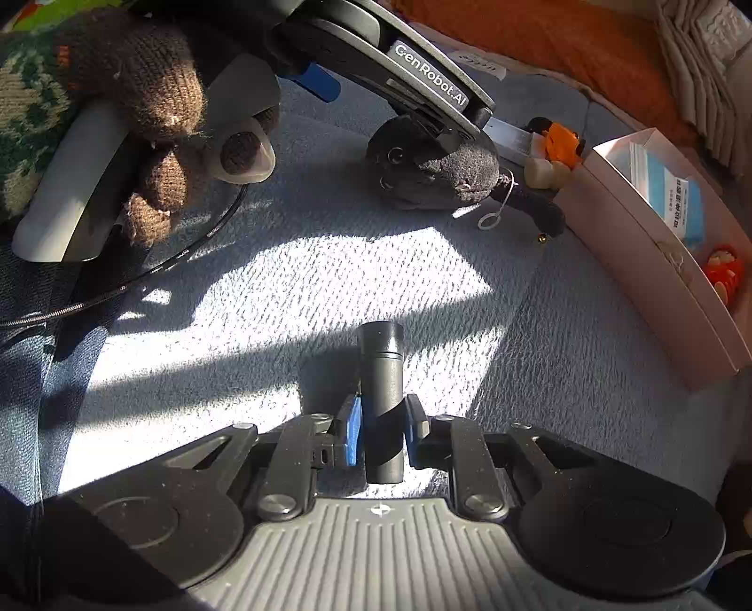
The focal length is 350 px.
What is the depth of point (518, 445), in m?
0.08
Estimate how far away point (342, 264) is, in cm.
20.6
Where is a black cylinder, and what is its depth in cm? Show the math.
Pixel: (379, 340)
Edge pixels: (380, 321), (382, 483)
Apparent span = √((382 − 380)² + (483 − 321)²) = 162 px
Physical span ≈ 6.7 cm
Depth = focal length × physical span / apparent span = 350 × 6.7 / 162 = 14.5 cm
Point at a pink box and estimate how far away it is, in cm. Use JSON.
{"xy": [646, 270], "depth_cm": 20.1}
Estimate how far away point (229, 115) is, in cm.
11.3
